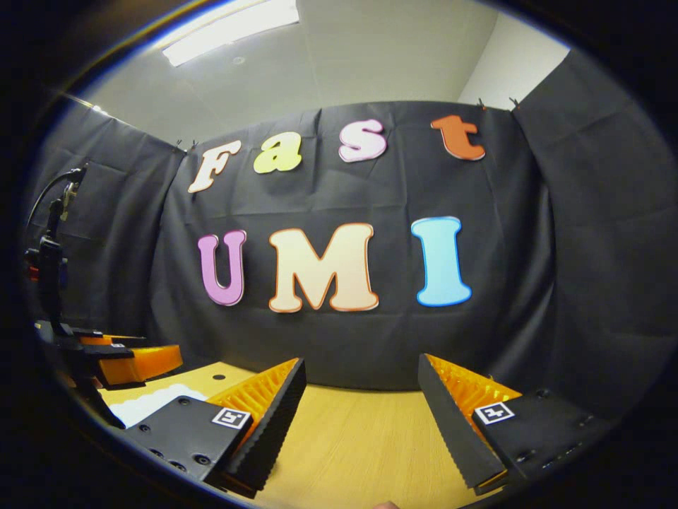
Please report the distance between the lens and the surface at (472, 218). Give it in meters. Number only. 0.634
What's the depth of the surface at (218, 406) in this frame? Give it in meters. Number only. 0.071
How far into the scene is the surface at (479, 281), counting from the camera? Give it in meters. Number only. 0.592
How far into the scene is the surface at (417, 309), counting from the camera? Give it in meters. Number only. 0.630
